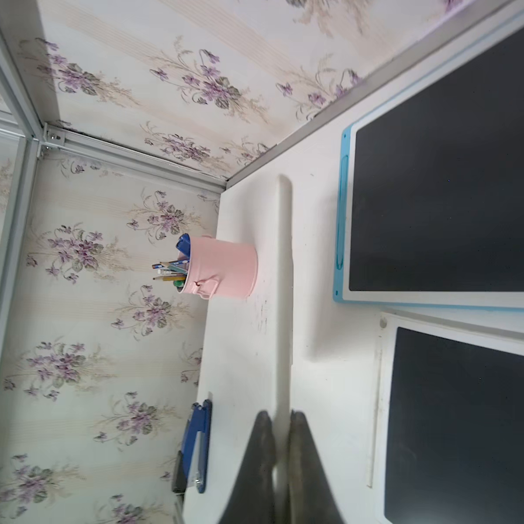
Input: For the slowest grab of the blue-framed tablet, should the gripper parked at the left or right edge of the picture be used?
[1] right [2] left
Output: 2
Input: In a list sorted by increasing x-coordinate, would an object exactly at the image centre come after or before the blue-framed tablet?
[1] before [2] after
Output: 1
